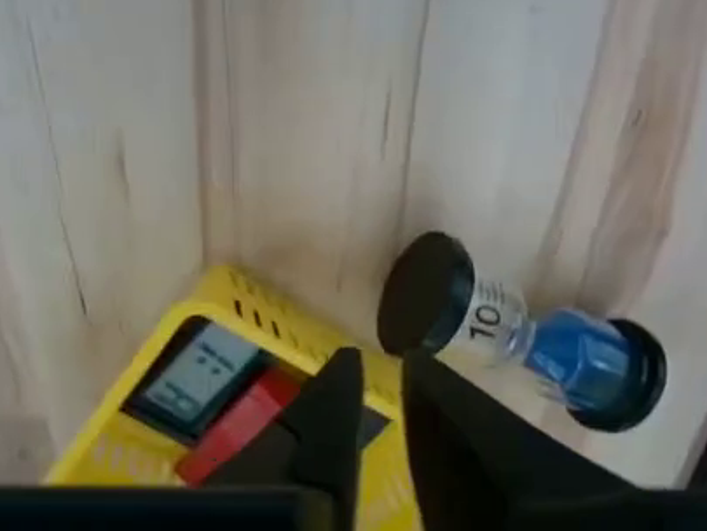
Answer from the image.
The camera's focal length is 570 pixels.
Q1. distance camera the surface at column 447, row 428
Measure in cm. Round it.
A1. 8

